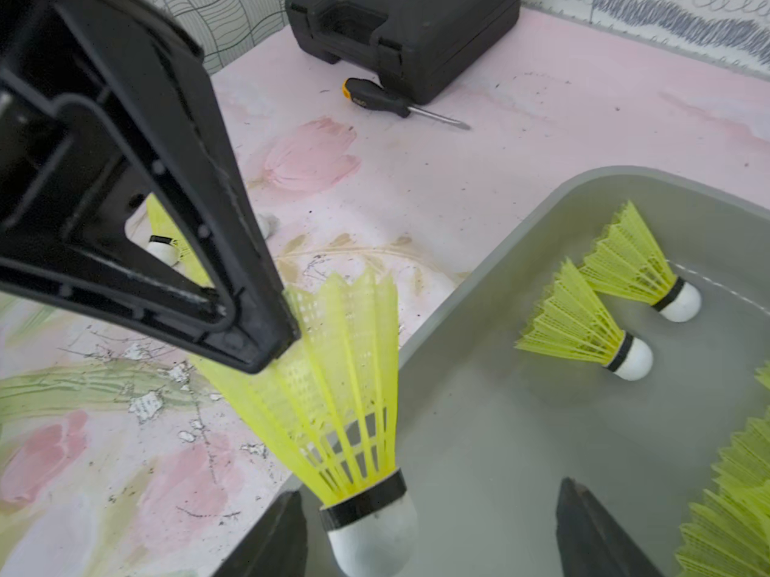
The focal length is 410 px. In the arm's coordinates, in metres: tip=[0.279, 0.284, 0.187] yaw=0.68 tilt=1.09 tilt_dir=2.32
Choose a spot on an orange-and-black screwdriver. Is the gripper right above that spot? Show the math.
Orange-and-black screwdriver: at (379, 97)
Where the gripper would land: (467, 558)
Offset right in the picture: about -0.074 m
Offset up in the picture: about 0.392 m
Picture right, in the arm's axes = (cos(yaw), sin(yaw)) = (cos(0.68), sin(0.68)) = (0.778, 0.629)
Picture up, in the arm's axes = (-sin(yaw), cos(yaw)) = (-0.629, 0.778)
Move = offset right * picture right + offset up * picture up = -0.074 * (0.778, 0.629) + 0.392 * (-0.629, 0.778) = (-0.304, 0.258) m
Goal = tip + move = (0.279, 0.284) + (-0.304, 0.258) = (-0.025, 0.542) m
Distance to move = sqrt((-0.304)^2 + 0.258^2) = 0.399 m
Lined up (within 0.02 m)? 0.399 >= 0.02, so no
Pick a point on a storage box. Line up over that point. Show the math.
Storage box: at (513, 428)
Where the gripper would land: (467, 558)
Offset right in the picture: about 0.032 m
Offset up in the picture: about 0.067 m
Picture right, in the arm's axes = (cos(yaw), sin(yaw)) = (cos(0.68), sin(0.68)) = (0.778, 0.629)
Picture up, in the arm's axes = (-sin(yaw), cos(yaw)) = (-0.629, 0.778)
Move = offset right * picture right + offset up * picture up = 0.032 * (0.778, 0.629) + 0.067 * (-0.629, 0.778) = (-0.017, 0.072) m
Goal = tip + move = (0.279, 0.284) + (-0.017, 0.072) = (0.262, 0.356) m
Distance to move = sqrt((-0.017)^2 + 0.072^2) = 0.074 m
Lined up to begin with (within 0.02 m)? 0.074 >= 0.02, so no
